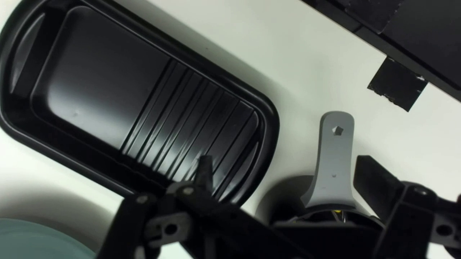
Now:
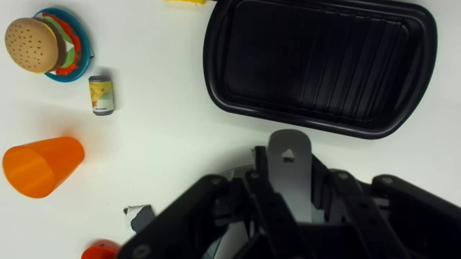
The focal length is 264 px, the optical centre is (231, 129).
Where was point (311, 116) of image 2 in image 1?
[124, 178]
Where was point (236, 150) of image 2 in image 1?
[27, 187]
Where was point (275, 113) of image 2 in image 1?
[76, 160]
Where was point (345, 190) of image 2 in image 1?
on the gripper
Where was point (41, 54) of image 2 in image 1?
out of view
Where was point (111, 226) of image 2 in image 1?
out of view
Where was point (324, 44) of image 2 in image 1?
[166, 98]
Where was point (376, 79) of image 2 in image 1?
[213, 158]
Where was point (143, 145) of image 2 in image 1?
out of view
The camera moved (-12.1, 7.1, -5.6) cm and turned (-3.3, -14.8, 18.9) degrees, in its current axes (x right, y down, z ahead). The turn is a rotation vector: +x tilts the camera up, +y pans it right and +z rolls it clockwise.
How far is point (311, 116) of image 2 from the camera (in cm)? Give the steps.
Match in image 1: (124, 178)
Lens distortion: small
Corrected for the turn = (124, 178) rotated by (3.3, 14.8, -18.9) degrees = (214, 179)
Disparity in x = 214 - 311 = -97 px
Pixels from centre = 214 - 231 = -17 px
Depth = (focal length * move right - pixels from centre * move ahead) / disparity = (264 * (-12.1) - (-17) * (-5.6)) / (-97) = (-3194.4 - 95.2) / (-97) = -3289.6 / (-97) = 33.9 cm
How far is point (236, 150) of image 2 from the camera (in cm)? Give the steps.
Match in image 1: (27, 187)
Lens distortion: small
Corrected for the turn = (27, 187) rotated by (3.3, 14.8, -18.9) degrees = (142, 208)
Disparity in x = 142 - 236 = -94 px
Pixels from centre = 142 - 231 = -89 px
Depth = (focal length * move right - pixels from centre * move ahead) / disparity = (264 * (-12.1) - (-89) * (-5.6)) / (-94) = (-3194.4 - 498.4) / (-94) = -3692.8 / (-94) = 39.3 cm
